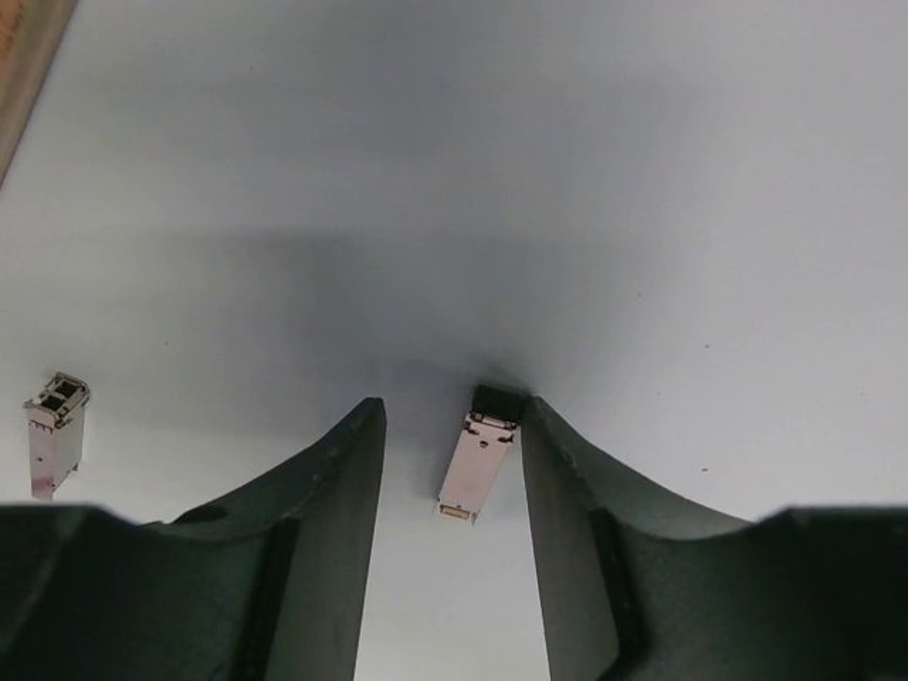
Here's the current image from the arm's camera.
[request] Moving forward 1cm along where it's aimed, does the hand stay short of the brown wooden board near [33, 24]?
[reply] yes
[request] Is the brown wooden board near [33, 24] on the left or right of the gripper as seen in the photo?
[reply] left
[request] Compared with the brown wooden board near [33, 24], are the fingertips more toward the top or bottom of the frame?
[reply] bottom
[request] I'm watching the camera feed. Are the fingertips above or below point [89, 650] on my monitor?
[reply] above
